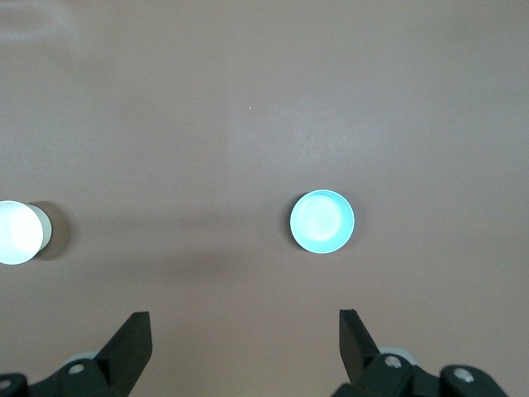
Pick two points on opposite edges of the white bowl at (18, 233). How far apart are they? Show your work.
True size: about 10.8 cm
Opposite edges: (26, 203), (26, 261)
Size in the image = 261 - 203 = 58 px
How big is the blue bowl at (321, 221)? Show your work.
True size: about 12.4 cm
Opposite edges: (289, 221), (355, 221)
Size in the image = 355 - 289 = 66 px
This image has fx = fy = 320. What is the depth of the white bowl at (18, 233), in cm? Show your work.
Depth = focal length * true size / size in the image = 320 * 10.8 / 58 = 59.6 cm
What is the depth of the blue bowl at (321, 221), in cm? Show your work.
Depth = focal length * true size / size in the image = 320 * 12.4 / 66 = 60.1 cm
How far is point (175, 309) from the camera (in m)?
0.661
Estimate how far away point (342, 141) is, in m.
0.626
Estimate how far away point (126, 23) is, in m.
0.603
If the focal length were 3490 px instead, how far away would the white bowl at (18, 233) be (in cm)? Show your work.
Depth = focal length * true size / size in the image = 3490 * 10.8 / 58 = 649.9 cm
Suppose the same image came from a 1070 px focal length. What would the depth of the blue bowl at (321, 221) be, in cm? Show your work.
Depth = focal length * true size / size in the image = 1070 * 12.4 / 66 = 201.0 cm
